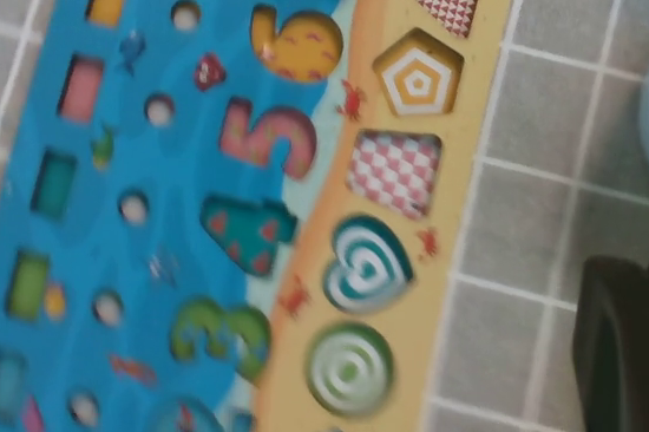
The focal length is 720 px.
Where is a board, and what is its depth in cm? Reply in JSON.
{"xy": [240, 169], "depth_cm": 30.2}
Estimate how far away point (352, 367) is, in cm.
29.3
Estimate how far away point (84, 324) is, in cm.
29.6
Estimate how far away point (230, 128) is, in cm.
30.4
